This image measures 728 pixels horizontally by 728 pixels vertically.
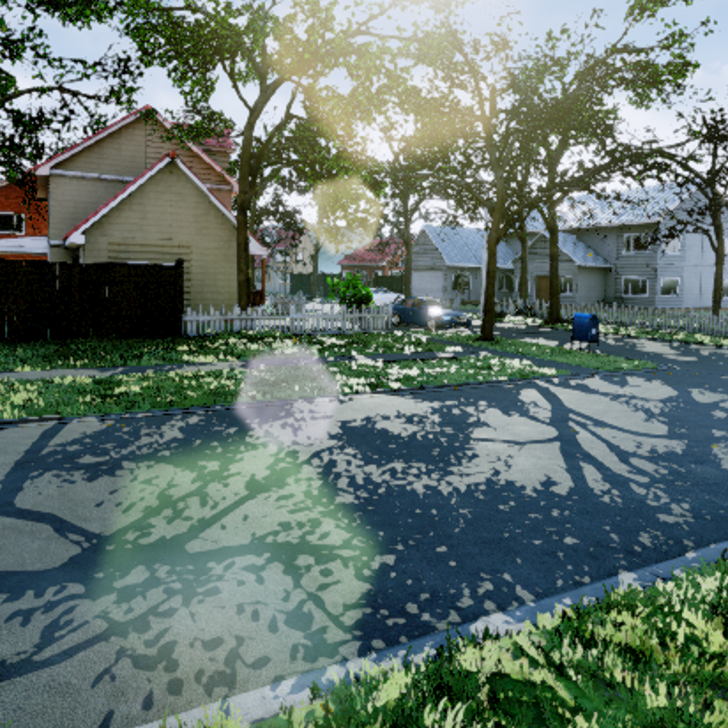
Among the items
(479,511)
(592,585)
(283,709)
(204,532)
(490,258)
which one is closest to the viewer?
(283,709)

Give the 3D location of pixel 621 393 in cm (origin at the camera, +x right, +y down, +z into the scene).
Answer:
(536, 52, 1257)

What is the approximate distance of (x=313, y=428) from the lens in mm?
8799

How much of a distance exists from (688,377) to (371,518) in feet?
40.4

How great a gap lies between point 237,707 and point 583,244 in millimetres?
44949

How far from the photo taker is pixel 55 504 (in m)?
5.60

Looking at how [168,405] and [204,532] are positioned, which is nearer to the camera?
[204,532]

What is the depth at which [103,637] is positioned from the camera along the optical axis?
3731 millimetres

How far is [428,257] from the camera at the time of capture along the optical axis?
4741 centimetres

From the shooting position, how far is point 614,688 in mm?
3597

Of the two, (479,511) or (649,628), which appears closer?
(649,628)

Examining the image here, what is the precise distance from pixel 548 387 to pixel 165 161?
608 inches

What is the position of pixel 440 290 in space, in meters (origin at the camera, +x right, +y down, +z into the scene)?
(6.15, -6.24, 46.51)

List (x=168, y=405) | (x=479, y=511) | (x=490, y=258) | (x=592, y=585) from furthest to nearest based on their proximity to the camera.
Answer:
(x=490, y=258) > (x=168, y=405) > (x=479, y=511) > (x=592, y=585)

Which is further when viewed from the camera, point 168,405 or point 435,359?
point 435,359

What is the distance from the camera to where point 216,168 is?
25.4 metres

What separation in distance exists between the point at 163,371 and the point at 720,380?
521 inches

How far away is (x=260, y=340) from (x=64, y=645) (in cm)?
1428

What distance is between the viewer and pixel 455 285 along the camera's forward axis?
1815 inches

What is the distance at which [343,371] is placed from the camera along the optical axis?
13.1 m

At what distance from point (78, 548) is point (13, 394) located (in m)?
6.05

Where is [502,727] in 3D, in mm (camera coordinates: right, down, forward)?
(694, 1838, 3249)

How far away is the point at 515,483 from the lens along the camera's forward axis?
6.87 meters
